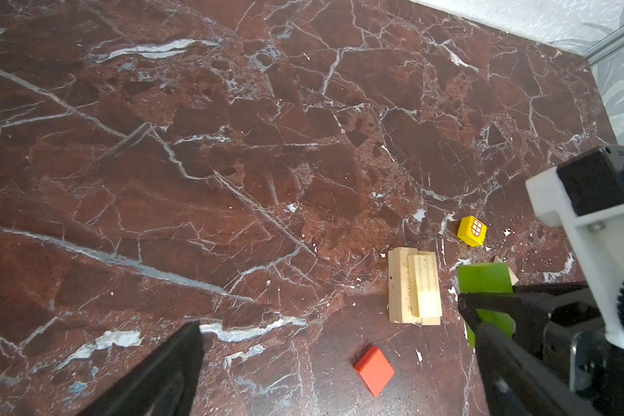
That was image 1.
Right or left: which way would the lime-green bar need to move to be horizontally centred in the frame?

Left

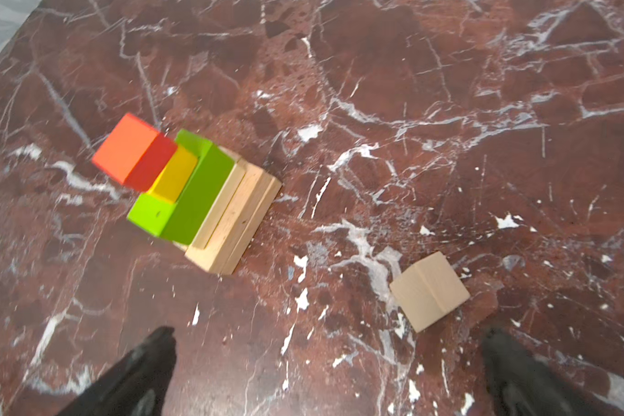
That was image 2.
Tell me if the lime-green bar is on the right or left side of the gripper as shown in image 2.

Left

